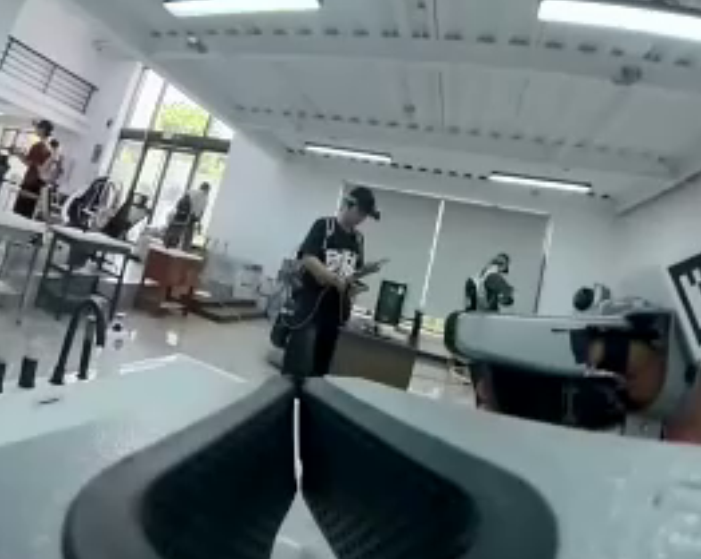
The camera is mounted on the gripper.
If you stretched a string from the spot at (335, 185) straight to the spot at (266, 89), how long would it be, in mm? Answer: 1456 millimetres
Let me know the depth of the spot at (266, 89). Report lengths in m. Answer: 4.134 metres
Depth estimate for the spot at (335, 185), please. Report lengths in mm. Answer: 4881 millimetres
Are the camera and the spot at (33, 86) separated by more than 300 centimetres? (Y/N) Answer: Y
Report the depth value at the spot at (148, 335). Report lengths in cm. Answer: 365.8 centimetres
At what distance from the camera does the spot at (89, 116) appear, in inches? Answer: 190.6 inches
